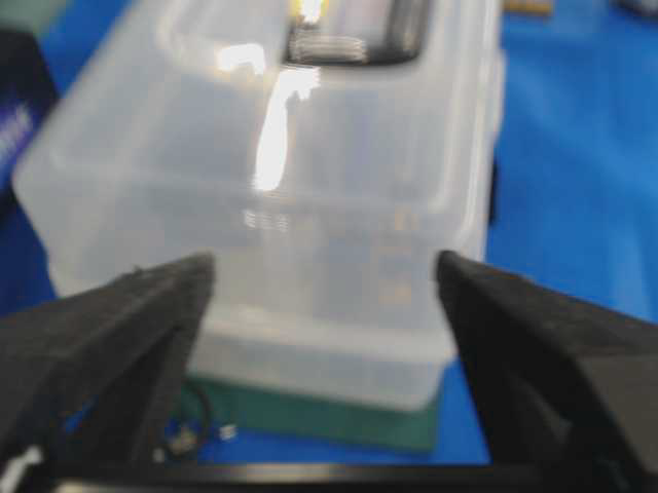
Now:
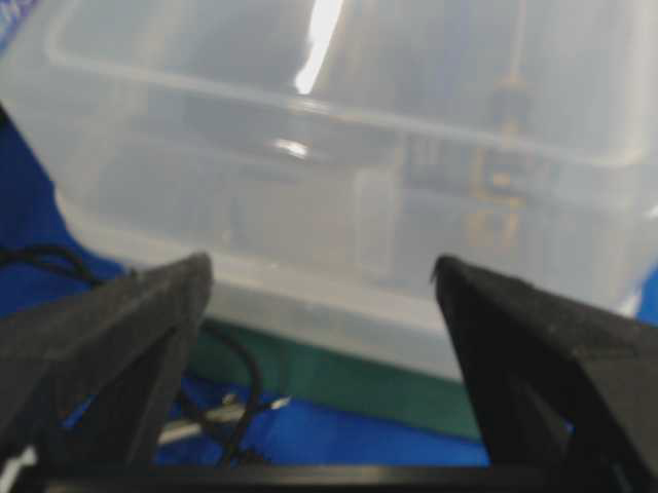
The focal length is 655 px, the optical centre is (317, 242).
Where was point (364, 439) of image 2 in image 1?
[298, 458]
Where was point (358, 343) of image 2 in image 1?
[290, 376]
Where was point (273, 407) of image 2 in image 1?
[223, 431]
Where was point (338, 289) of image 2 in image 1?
[270, 324]
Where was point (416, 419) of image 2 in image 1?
[340, 440]
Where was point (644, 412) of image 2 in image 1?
on the gripper
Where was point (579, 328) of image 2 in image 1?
on the gripper
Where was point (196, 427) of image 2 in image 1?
[158, 455]
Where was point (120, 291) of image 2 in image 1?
on the gripper
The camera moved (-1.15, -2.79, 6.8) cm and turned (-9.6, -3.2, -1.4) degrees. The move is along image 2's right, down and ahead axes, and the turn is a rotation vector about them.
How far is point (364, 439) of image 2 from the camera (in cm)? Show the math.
Same point in image 1: (298, 458)
Lens distortion: small
Without the rotation = (298, 458) rotated by (9.6, 3.2, 1.4) degrees = (331, 342)
Shift in y = 342 - 439 = -97 px
Pixels from centre = 342 - 242 = 100 px
Depth = (focal length * move down - pixels from centre * move ahead) / shift = (655 * (-2.79) - 100 * 6.8) / (-97) = (-1827.45 - 680) / (-97) = -2507.45 / (-97) = 25.8 cm
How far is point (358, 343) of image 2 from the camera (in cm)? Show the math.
Same point in image 1: (290, 376)
Lens distortion: small
Without the rotation = (290, 376) rotated by (9.6, 3.2, 1.4) degrees = (325, 264)
Shift in y = 264 - 343 = -79 px
Pixels from centre = 264 - 242 = 22 px
Depth = (focal length * move down - pixels from centre * move ahead) / shift = (655 * (-2.79) - 22 * 6.8) / (-79) = (-1827.45 - 149.6) / (-79) = -1977.05 / (-79) = 25.0 cm
